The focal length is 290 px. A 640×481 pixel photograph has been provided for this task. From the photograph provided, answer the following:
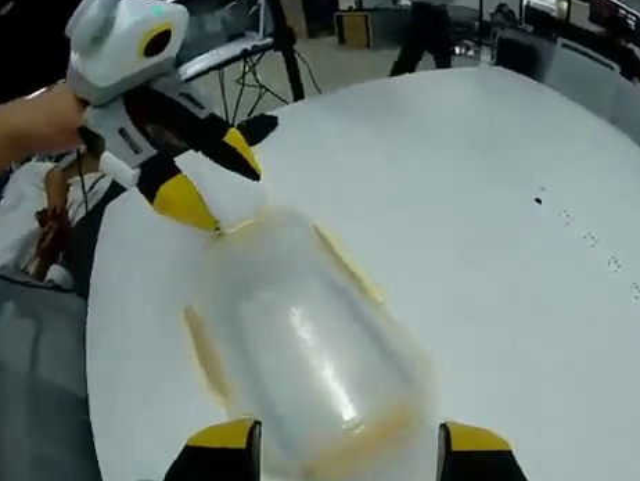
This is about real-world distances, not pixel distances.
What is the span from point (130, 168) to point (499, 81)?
839 mm

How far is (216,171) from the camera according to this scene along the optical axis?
0.45 metres

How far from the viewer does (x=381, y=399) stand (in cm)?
18.7

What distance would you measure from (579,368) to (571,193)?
0.25 m

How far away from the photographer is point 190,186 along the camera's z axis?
0.593ft

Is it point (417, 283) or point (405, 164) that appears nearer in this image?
point (417, 283)

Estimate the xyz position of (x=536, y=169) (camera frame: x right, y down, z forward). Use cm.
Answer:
(30.4, -11.5, 32.6)

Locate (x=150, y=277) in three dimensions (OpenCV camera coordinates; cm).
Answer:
(-21.6, 4.0, 32.3)

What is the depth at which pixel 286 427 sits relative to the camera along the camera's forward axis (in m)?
0.18

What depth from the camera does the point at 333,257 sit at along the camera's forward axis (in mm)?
284

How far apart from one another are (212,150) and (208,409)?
0.22 meters

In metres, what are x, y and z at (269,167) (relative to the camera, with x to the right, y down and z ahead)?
(-0.076, -0.110, 0.422)

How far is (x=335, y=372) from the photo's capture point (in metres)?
0.21

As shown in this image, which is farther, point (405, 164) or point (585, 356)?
point (405, 164)

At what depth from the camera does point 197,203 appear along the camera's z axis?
183 millimetres

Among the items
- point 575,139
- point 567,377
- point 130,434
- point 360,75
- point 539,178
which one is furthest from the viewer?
point 360,75

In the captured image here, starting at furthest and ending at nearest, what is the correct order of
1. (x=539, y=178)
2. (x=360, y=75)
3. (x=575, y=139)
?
(x=360, y=75) → (x=575, y=139) → (x=539, y=178)

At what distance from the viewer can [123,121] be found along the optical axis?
157mm

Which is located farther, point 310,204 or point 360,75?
point 360,75

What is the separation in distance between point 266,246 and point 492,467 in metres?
0.29

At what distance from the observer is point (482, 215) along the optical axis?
0.29m

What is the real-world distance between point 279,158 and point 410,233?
0.24 meters

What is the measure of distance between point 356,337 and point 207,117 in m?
0.22
